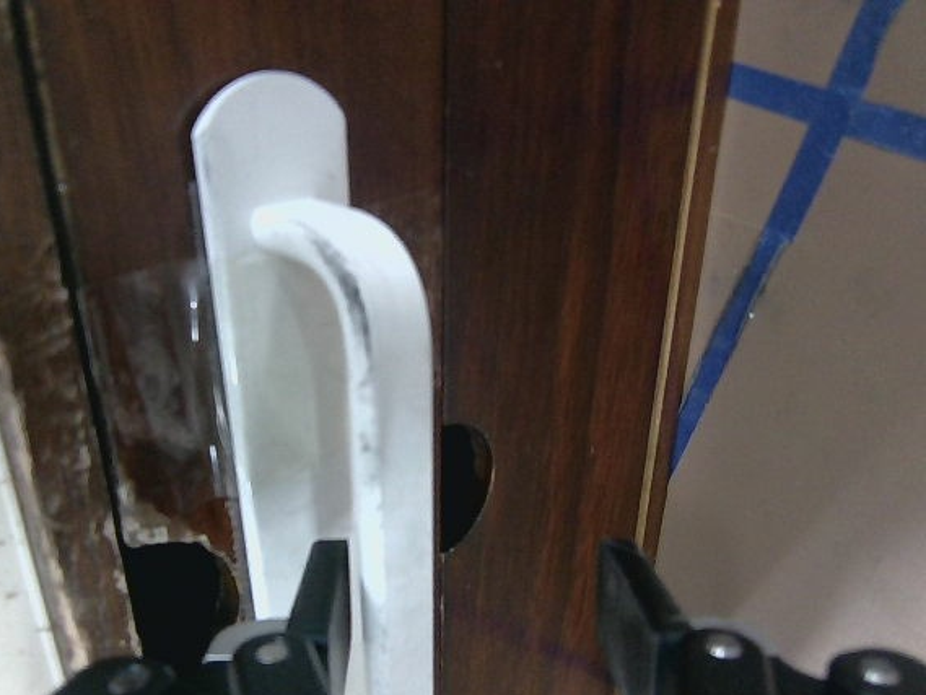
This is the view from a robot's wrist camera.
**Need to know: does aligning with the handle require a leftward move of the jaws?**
yes

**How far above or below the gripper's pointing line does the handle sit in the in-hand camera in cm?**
up by 2.2

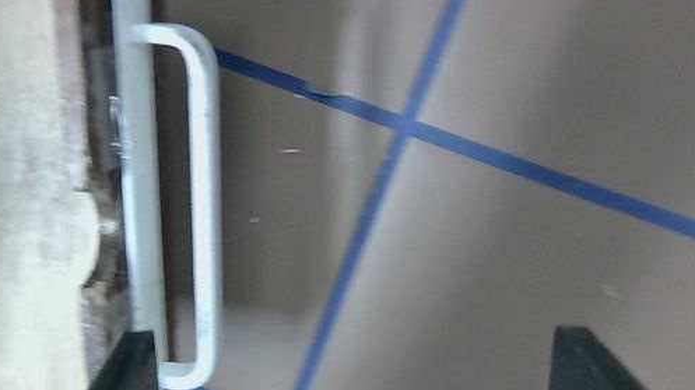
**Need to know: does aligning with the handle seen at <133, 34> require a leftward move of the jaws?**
yes

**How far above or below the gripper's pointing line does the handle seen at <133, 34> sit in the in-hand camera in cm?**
up by 7.6

